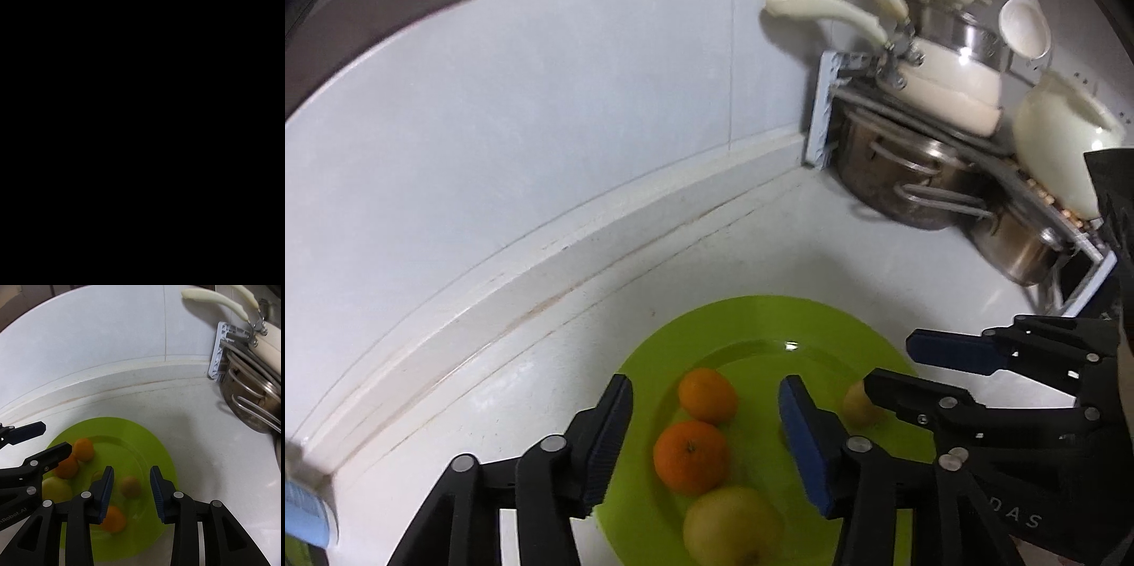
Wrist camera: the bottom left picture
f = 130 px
Question: How far into the scene is the brownish fruit located at column 131, row 487, counting from the camera? I need it in millimetres. Answer in JSON.
Answer: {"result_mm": 146}

Question: what is distance of the spot at column 87, row 396 to the camera
I need it in millimetres. Answer in JSON.
Answer: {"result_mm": 293}

Question: I need the actual distance from the plate located at column 151, row 449 to the brownish fruit located at column 131, row 487, not the on-screen one. I need it in millimetres. Answer in JSON.
Answer: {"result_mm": 61}

